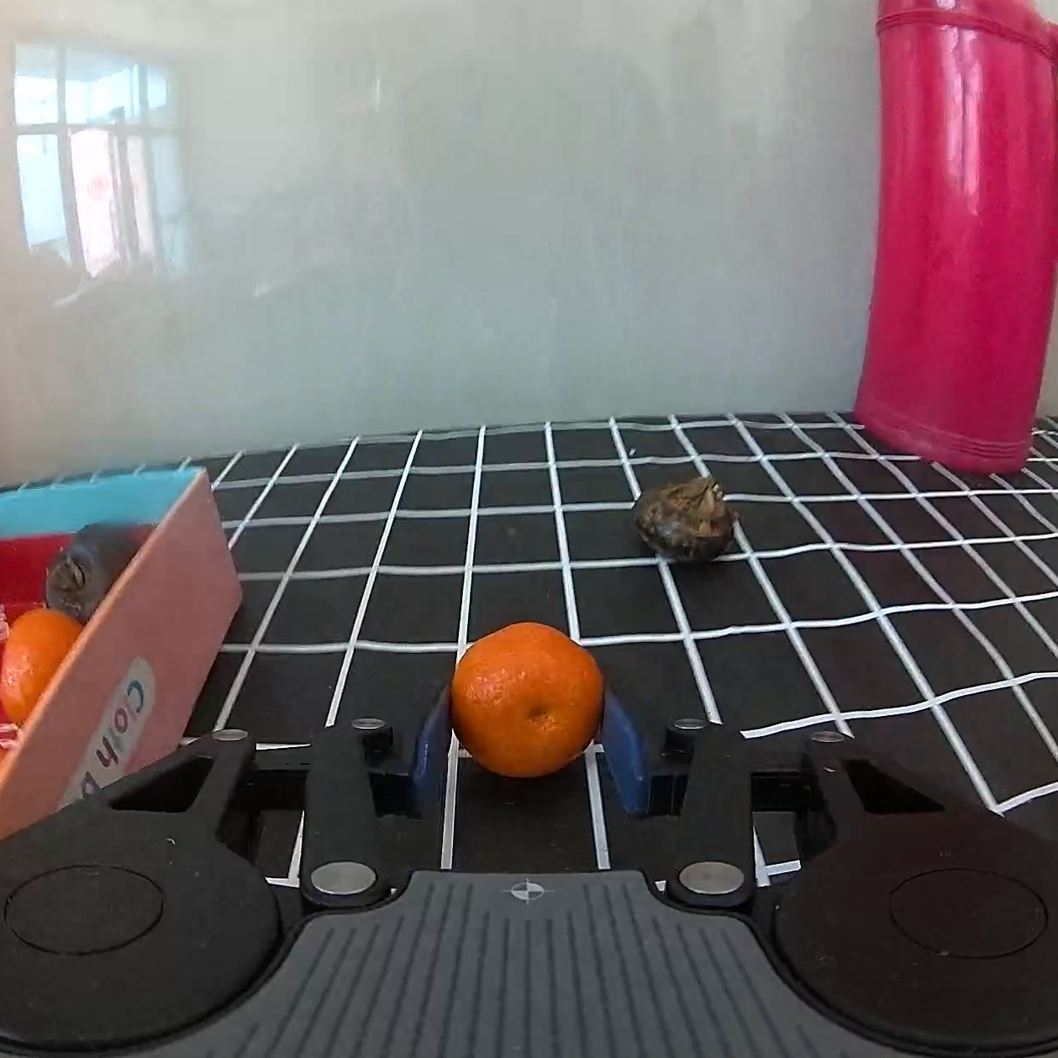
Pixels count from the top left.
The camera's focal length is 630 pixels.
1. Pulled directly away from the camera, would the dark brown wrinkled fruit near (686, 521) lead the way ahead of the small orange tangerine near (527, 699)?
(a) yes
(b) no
(a)
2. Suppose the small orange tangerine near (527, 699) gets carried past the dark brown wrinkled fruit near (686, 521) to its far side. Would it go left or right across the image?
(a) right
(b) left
(a)
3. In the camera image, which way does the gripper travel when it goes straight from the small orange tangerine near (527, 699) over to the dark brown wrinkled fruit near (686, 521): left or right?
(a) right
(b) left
(a)
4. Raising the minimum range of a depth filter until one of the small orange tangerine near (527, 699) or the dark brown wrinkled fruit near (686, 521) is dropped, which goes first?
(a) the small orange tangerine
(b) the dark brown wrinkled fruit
(a)
